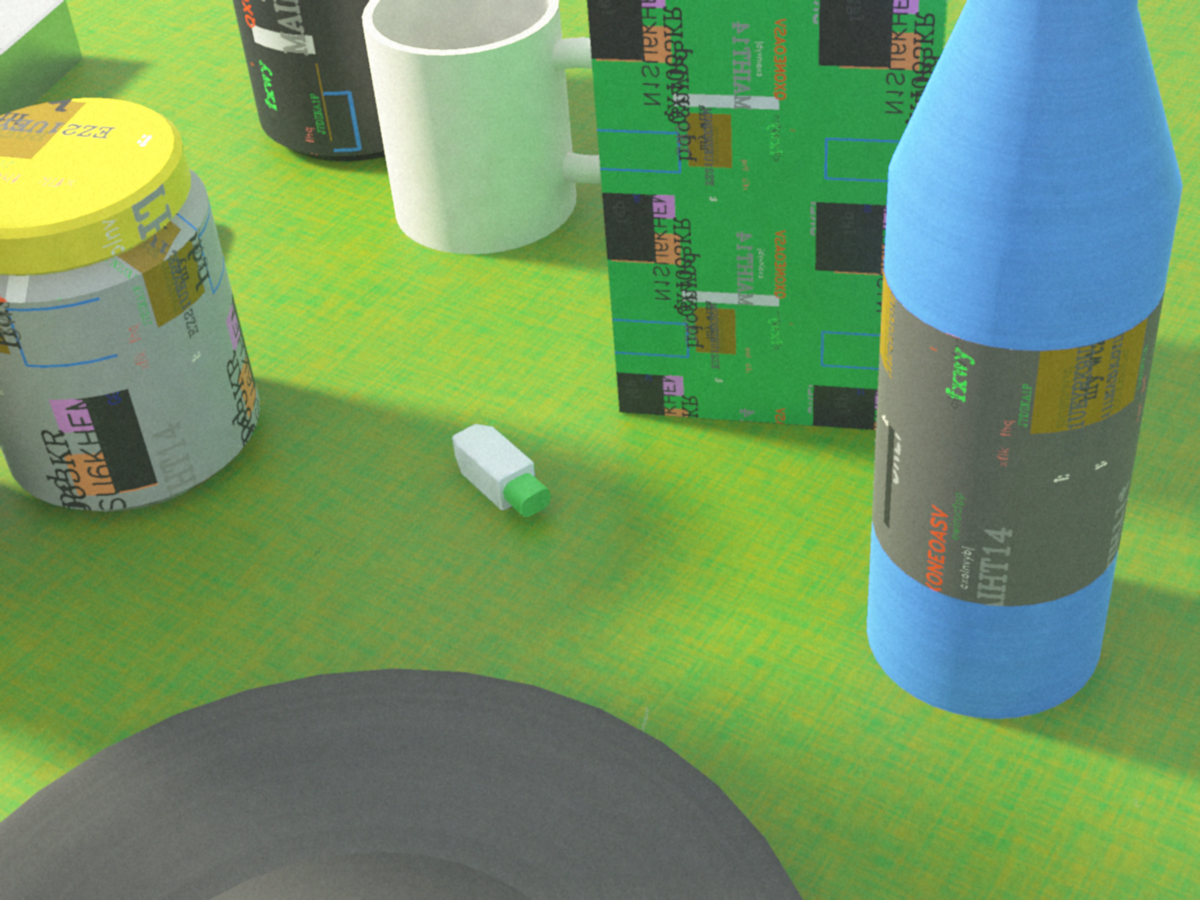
**distance camera the mug at <477, 119>**
Roughly 56.5 centimetres.

**Which of these two is further from the camera: the point at <88, 803>, the plug at <499, 470>?**
Probably the plug at <499, 470>.

**At what distance from the camera does the point at <1187, 377> appear?**
About 52.1 centimetres from the camera.

**For this photo, is the point at <826, 94> or the point at <471, 380> closer to the camera?**
That would be the point at <826, 94>.

